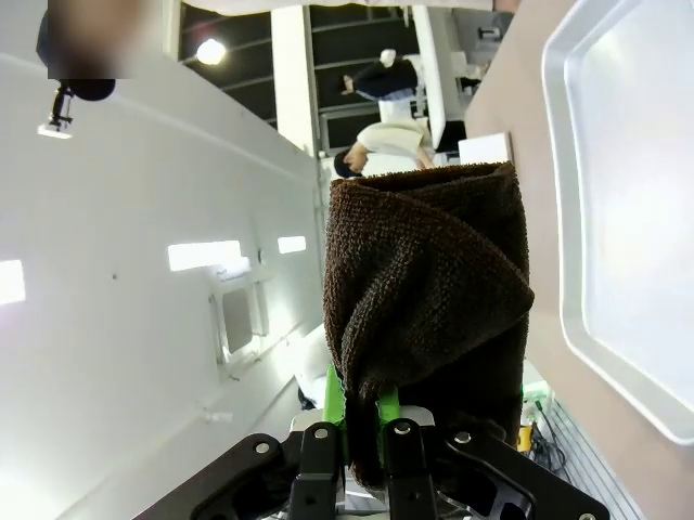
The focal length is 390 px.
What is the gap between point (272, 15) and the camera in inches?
222.66

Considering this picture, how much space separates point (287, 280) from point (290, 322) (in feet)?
1.575

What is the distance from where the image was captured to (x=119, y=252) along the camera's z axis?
1983 millimetres

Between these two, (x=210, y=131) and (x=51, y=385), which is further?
(x=210, y=131)

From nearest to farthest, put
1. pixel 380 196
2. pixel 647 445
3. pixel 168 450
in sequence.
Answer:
pixel 380 196
pixel 647 445
pixel 168 450

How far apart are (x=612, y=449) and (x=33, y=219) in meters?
2.065

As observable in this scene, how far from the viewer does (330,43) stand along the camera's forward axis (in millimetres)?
5871

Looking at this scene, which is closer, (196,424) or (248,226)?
(196,424)

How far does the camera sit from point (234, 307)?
3216mm

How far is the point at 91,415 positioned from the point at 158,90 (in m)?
2.115

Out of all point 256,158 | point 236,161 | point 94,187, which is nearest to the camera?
point 94,187

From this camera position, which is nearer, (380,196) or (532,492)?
(532,492)

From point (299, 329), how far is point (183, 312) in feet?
7.247

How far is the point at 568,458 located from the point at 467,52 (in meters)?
4.201

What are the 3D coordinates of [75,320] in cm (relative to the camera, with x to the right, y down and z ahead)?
(-133.0, 26.1, 161.3)

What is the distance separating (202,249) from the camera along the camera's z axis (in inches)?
111.75

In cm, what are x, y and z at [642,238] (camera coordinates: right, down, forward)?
(25.8, -2.5, 27.8)

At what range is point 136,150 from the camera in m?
2.158

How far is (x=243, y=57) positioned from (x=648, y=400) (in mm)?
6737

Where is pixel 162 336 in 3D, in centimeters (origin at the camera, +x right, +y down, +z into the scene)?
(-115.1, 43.3, 226.5)

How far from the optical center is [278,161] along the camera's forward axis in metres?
4.522

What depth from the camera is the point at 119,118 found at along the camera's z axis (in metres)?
1.996

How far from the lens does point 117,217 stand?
77.94 inches
